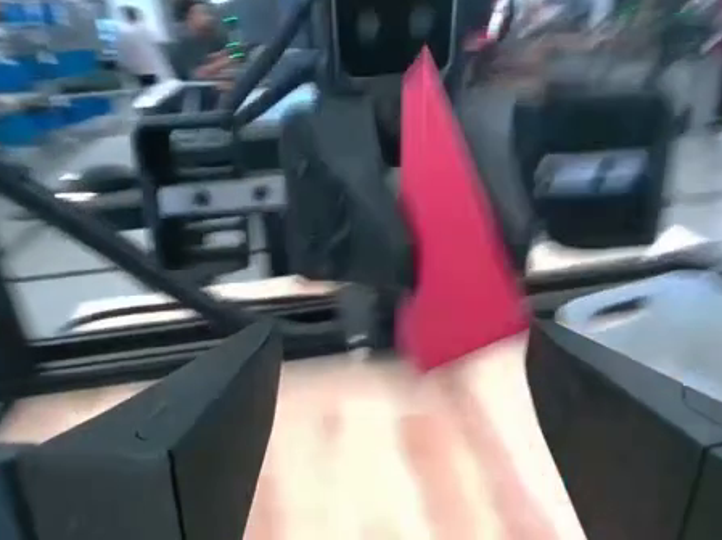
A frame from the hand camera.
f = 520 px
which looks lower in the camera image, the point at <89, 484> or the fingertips The point at <89, 484> is lower in the camera image.
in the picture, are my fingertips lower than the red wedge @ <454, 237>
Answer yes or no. Yes.
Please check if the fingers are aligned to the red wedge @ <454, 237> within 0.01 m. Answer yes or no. No
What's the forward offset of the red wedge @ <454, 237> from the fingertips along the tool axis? Estimated 7 mm.
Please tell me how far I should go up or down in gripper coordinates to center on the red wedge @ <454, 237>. Move the gripper 21 mm up.
